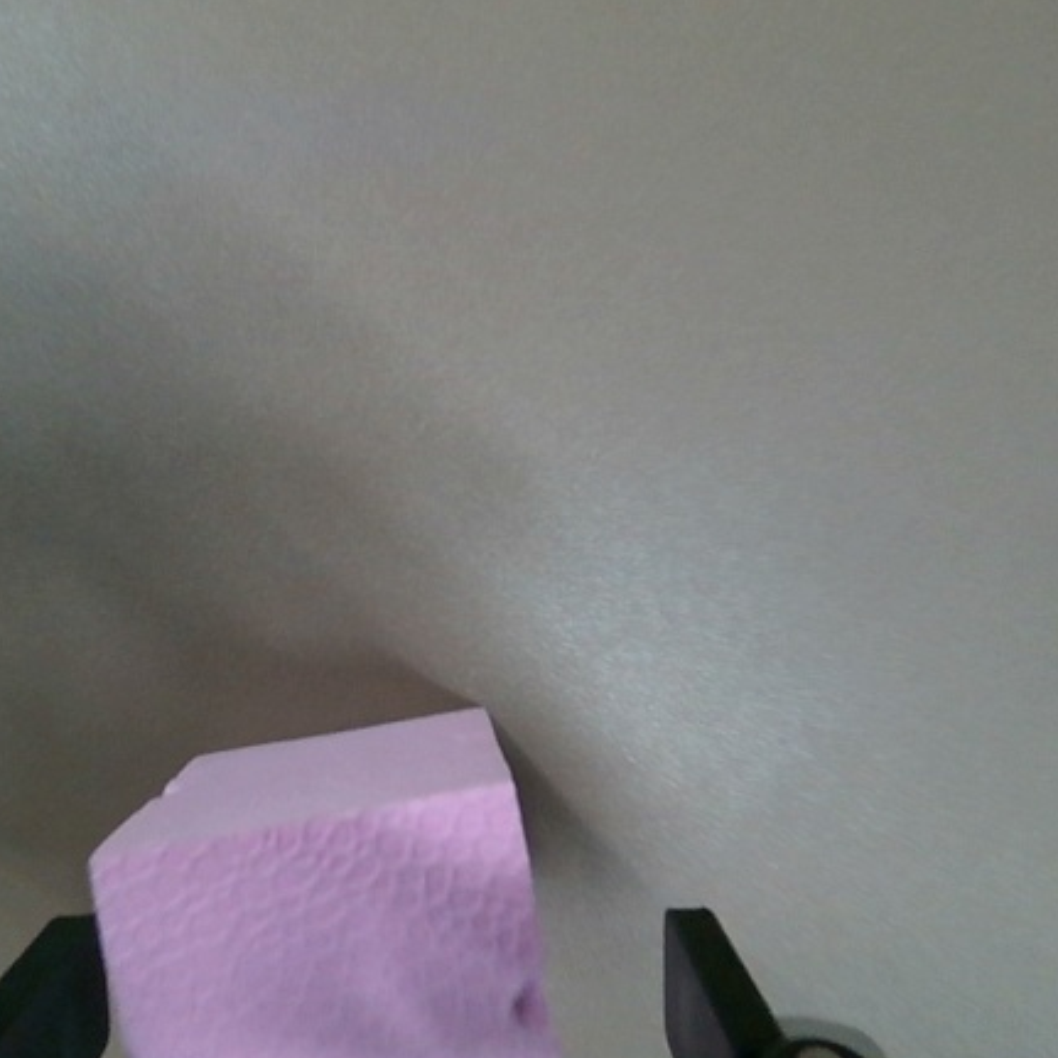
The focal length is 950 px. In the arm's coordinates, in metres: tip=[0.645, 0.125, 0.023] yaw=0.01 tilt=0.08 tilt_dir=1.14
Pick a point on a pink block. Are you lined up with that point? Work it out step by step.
Pink block: pixel (335, 965)
Where the gripper would land: (387, 924)
Gap right in the image ≈ -0.006 m
Gap up in the image ≈ 0.008 m, after correcting for the viewing angle (in raw pixels, the point is below the landing spot)
Image right, in the arm's axes = (cos(yaw), sin(yaw)) = (cos(0.01), sin(0.01)) = (1.000, 0.010)
Image up, in the arm's axes = (-sin(yaw), cos(yaw)) = (-0.010, 1.000)
Move = gap right × image right + gap up × image up = -0.006 × (1.000, 0.010) + 0.008 × (-0.010, 1.000) = (-0.006, 0.008) m
New position = tip + move = (0.645, 0.125) + (-0.006, 0.008) = (0.639, 0.133) m
Length of the move = √((-0.006)² + 0.008²) = 0.010 m
Lined up (within 0.02 m)? 0.010 < 0.02, so yes
